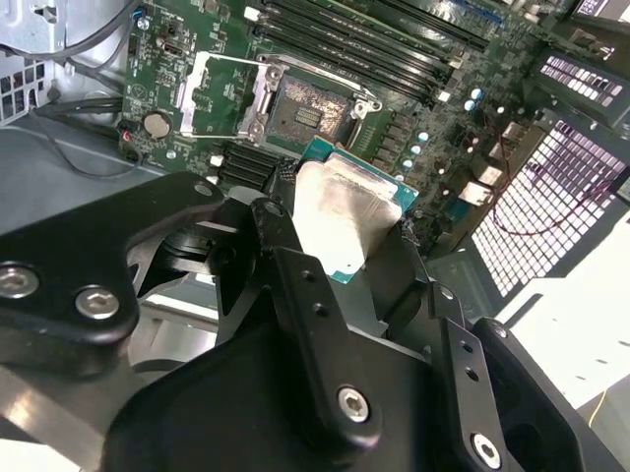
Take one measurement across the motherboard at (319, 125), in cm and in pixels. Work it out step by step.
Actual size ≈ 32.0 cm
Edges: (123, 125), (528, 125)
Size in pixels = 528 − 123 = 405 px
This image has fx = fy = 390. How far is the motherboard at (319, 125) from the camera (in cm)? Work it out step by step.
Depth = focal length × actual size ÷ size in pixels = 390 × 32.0 ÷ 405 = 30.8 cm
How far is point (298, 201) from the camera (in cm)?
14.0
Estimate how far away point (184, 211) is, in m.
0.092
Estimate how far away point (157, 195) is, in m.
0.091
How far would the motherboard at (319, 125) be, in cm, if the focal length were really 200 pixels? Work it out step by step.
Depth = focal length × actual size ÷ size in pixels = 200 × 32.0 ÷ 405 = 15.8 cm
